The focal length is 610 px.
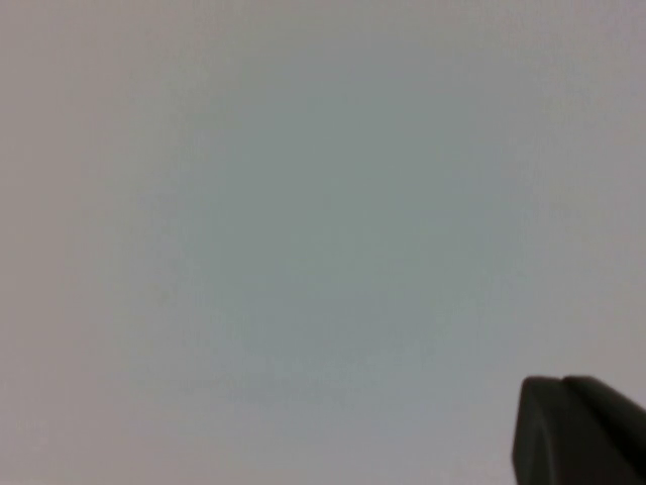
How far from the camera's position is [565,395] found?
0.333 feet

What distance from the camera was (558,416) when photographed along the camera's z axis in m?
0.094

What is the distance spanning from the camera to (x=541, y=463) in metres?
0.098

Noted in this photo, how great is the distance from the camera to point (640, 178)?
0.429m

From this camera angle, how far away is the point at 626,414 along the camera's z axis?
95 mm

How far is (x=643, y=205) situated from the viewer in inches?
17.01

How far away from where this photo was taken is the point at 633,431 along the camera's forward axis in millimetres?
89

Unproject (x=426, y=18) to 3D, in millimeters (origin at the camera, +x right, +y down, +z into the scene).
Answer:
(75, -156, 415)

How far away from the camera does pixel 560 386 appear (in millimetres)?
107

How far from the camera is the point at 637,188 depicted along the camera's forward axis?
0.430 m
